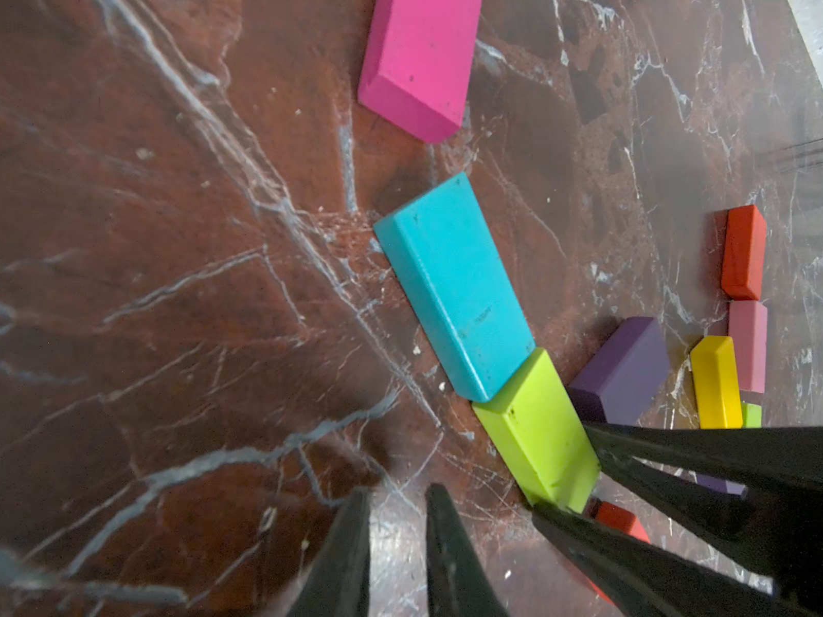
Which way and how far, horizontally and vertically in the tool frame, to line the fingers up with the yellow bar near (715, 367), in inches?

right: 7.7 in and down: 1.5 in

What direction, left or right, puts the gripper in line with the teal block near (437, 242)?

right

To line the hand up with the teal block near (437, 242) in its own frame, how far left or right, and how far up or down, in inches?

right: 0.4 in and up: 2.3 in

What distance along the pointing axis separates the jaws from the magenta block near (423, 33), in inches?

around 2.1 in

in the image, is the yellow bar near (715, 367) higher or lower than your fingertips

higher

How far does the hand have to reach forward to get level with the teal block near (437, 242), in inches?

around 1.2 in

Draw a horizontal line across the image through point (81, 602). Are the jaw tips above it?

yes

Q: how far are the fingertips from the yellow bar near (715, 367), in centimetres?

around 22.7 cm

